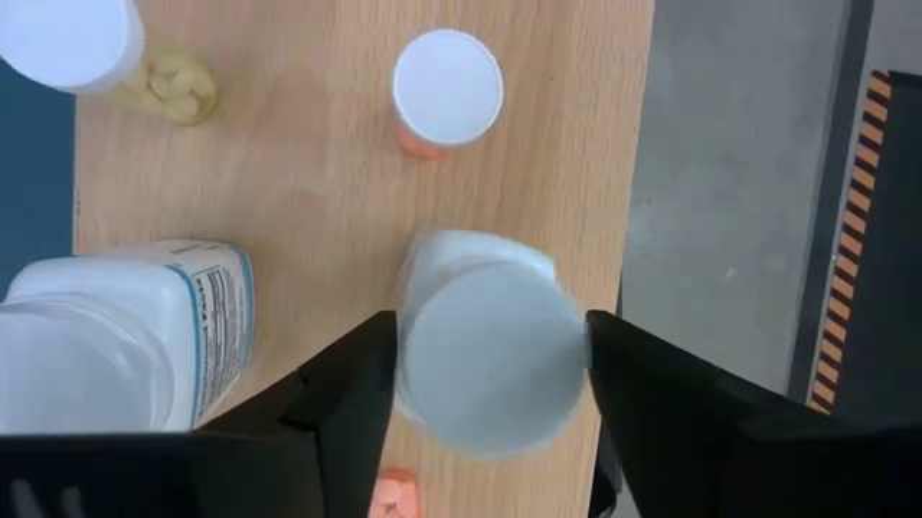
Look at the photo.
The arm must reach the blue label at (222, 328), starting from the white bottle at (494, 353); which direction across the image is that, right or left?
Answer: Left
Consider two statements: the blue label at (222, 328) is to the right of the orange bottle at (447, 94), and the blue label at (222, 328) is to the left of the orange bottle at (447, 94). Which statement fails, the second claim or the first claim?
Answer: The first claim
